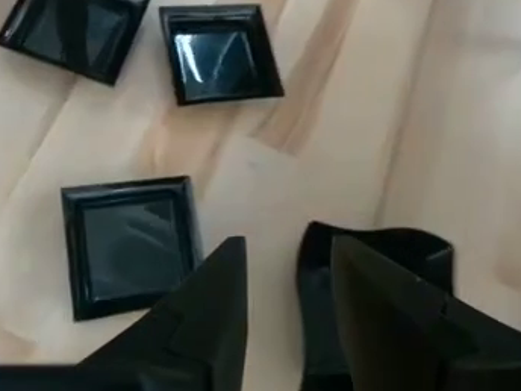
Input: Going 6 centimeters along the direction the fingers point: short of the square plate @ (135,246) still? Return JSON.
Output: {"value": true}
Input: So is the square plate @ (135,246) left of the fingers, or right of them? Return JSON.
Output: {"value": "left"}
